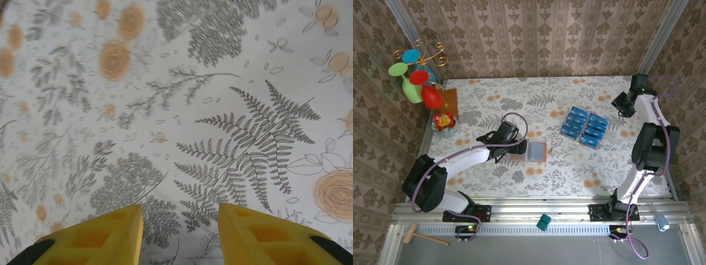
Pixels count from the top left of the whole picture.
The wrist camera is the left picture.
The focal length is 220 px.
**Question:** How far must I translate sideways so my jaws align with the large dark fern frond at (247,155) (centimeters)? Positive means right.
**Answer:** 6.0

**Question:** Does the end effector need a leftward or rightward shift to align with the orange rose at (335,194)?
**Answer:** right

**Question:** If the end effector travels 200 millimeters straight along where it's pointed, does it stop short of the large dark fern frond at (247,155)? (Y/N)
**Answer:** N.

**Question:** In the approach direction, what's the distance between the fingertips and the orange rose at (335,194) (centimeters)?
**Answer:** 5.8

